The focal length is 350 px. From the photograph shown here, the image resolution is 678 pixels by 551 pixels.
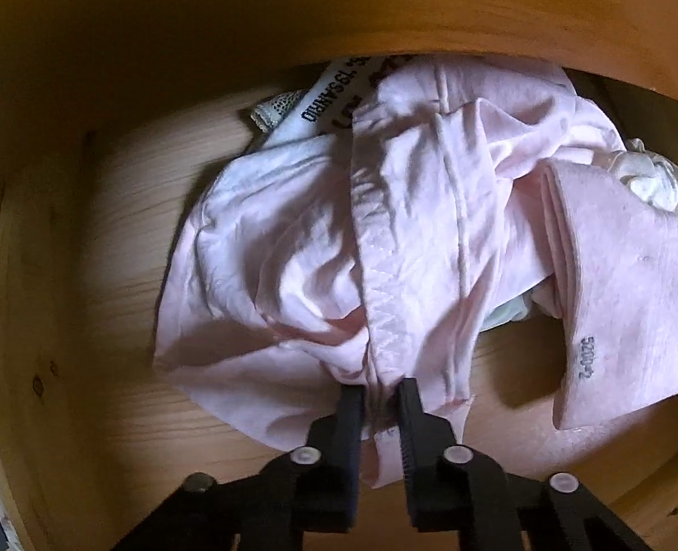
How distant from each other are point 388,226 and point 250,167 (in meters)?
0.059

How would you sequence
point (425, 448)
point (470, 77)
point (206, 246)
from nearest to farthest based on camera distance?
point (425, 448)
point (470, 77)
point (206, 246)

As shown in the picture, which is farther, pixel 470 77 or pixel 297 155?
pixel 297 155

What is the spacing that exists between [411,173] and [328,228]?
0.101 feet

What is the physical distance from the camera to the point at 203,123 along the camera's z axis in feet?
0.432

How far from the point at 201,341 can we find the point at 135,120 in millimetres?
109

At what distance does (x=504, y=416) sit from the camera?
0.439 feet

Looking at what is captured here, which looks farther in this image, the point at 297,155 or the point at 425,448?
the point at 297,155

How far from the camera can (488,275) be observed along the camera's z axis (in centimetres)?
9.7

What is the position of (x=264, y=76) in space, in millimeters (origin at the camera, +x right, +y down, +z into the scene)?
(-35, -89, 136)

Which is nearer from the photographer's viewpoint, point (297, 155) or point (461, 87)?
point (461, 87)

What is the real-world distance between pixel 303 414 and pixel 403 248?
2.83 inches

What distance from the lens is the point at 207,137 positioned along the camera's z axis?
0.428ft

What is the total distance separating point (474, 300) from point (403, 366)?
0.101 ft

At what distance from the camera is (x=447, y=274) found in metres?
0.101

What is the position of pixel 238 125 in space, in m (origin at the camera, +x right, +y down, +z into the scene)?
(-0.043, -0.062, 0.131)

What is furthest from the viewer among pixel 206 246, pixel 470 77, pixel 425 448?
pixel 206 246

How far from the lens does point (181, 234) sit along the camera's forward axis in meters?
0.122

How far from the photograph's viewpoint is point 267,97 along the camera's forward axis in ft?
0.439

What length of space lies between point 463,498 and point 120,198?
0.160 meters

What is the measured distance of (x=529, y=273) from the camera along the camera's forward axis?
0.336 feet

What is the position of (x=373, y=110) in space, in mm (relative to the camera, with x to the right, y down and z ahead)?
(10, -56, 108)

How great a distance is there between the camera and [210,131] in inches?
5.15
